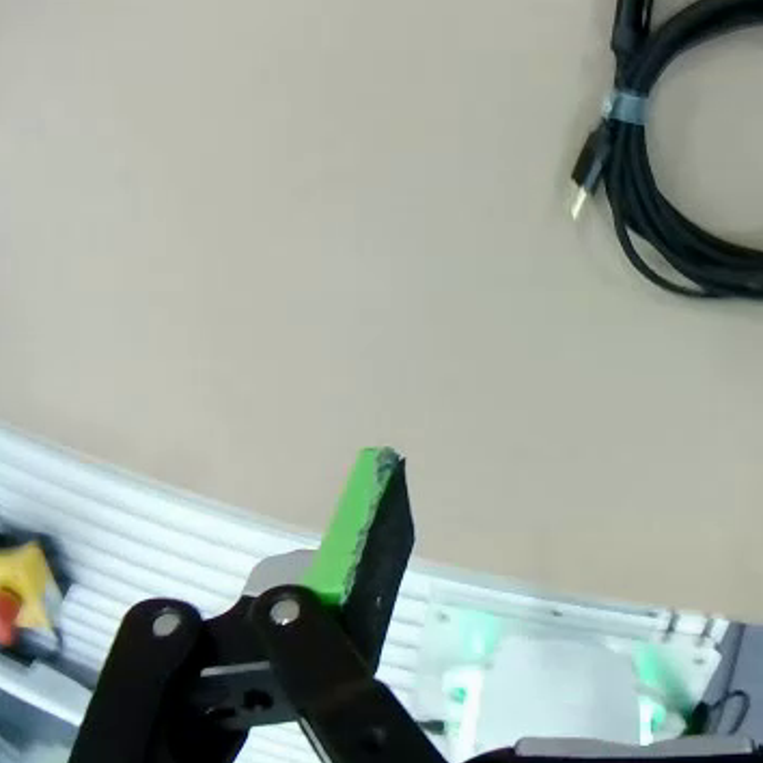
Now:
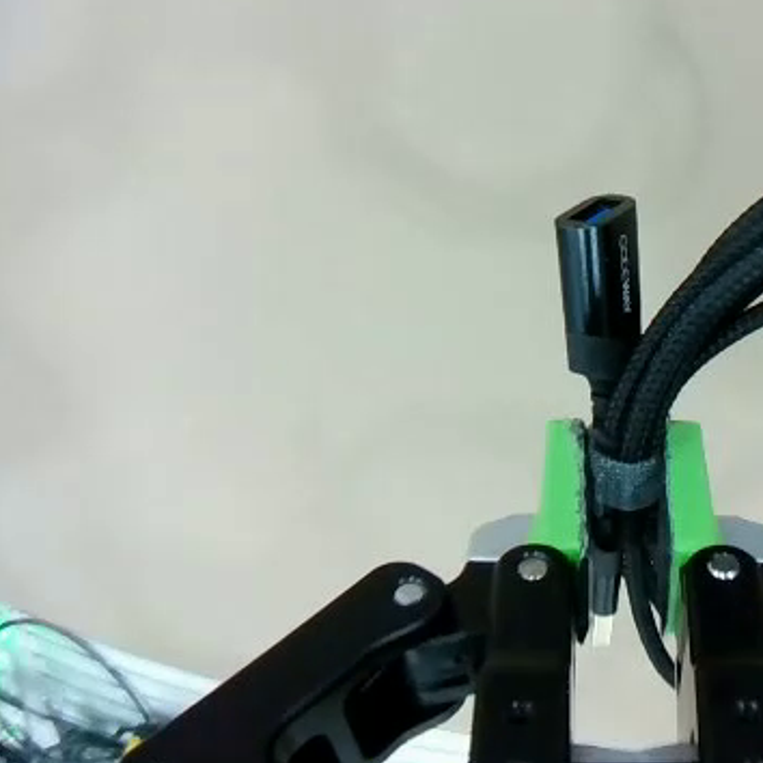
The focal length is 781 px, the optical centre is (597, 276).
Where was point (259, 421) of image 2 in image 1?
[102, 143]
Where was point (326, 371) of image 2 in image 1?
[170, 91]
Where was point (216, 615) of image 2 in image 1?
[40, 364]
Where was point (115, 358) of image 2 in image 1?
out of view
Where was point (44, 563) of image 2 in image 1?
out of view
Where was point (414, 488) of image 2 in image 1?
[237, 224]
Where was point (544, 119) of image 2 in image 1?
out of view
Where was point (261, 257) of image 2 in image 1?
out of view
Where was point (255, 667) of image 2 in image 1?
on the gripper
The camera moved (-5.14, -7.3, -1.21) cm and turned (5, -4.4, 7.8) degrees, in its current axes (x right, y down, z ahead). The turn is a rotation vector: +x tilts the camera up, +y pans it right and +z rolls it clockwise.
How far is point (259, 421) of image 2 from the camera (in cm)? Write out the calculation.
Match in image 1: (102, 143)
Lens distortion: too large to triangulate
Estimated depth ≈ 34.3 cm
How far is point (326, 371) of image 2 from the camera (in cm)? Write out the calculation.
Match in image 1: (170, 91)
Lens distortion: too large to triangulate
Estimated depth ≈ 33.5 cm
